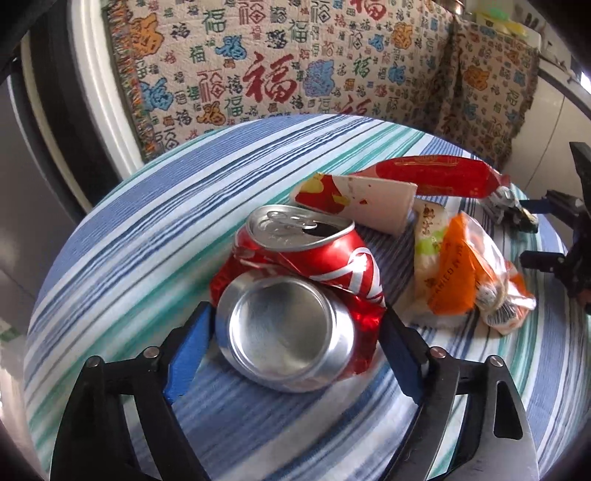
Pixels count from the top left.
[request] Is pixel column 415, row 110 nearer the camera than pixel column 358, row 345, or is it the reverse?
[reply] pixel column 358, row 345
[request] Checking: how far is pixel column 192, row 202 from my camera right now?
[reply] about 17.5 cm
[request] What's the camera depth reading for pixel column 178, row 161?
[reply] about 21.6 cm
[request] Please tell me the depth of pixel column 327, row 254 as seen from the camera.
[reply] about 8.9 cm
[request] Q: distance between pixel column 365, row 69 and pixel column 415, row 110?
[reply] about 28.6 cm
